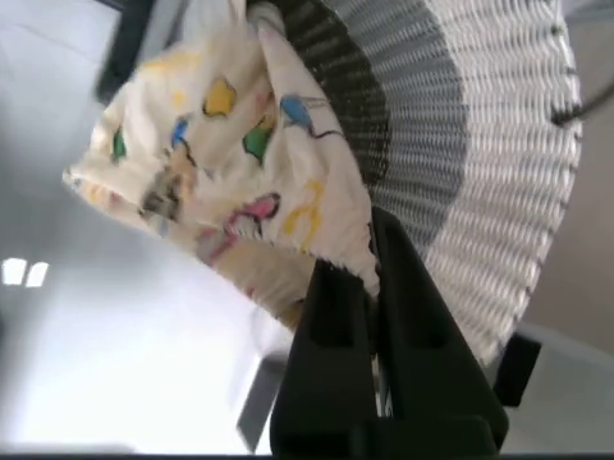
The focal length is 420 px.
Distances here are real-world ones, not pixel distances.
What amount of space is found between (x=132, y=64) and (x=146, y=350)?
1.473ft

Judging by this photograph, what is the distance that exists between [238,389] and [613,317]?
0.787 metres

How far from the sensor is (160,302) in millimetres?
694

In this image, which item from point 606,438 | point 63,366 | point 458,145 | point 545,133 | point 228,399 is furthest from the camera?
point 606,438

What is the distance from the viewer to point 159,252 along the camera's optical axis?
67.8 centimetres

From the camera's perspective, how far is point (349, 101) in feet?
2.153

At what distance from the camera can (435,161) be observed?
57.3 cm

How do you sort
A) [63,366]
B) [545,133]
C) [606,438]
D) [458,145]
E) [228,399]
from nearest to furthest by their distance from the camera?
[545,133]
[458,145]
[63,366]
[228,399]
[606,438]

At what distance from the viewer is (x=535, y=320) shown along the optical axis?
3.152 ft

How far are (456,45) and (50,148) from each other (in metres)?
0.549

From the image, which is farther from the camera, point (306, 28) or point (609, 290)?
point (609, 290)

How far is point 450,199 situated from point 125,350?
21.97 inches

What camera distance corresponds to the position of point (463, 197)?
1.731ft

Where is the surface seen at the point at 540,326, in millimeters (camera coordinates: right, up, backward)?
(552, -229, -950)

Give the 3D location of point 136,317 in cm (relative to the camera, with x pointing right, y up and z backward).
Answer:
(-27.5, -14.2, -68.0)

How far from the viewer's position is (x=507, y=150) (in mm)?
474

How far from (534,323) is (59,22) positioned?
42.72 inches

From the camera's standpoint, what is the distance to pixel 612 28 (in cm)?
96.0

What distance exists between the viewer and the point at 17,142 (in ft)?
1.859

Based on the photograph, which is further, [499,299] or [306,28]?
[306,28]

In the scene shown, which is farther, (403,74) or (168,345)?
(168,345)

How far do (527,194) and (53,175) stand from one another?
619 mm

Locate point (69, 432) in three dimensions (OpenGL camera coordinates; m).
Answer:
(-0.379, -0.325, -0.673)
